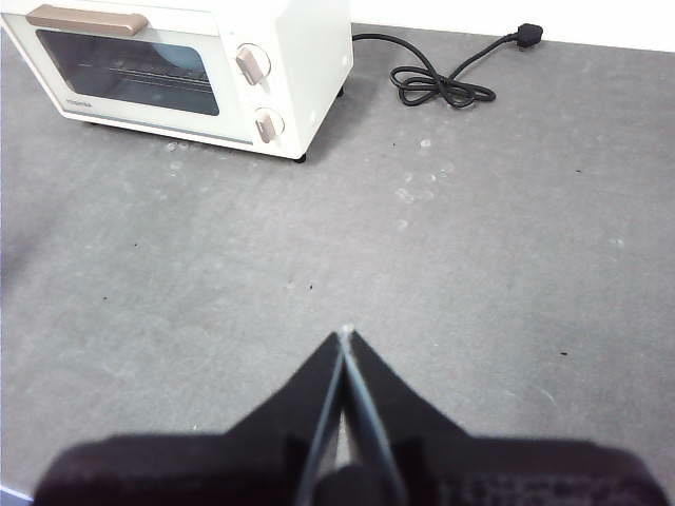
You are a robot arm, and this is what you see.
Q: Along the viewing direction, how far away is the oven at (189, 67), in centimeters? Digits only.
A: 51.9
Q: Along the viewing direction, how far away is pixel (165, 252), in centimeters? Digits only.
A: 53.6
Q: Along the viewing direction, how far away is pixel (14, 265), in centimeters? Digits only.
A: 53.9
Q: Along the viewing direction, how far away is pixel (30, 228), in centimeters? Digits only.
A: 57.0
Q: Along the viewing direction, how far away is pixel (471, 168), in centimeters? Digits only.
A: 58.2
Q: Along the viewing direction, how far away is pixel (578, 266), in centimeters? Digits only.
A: 48.7
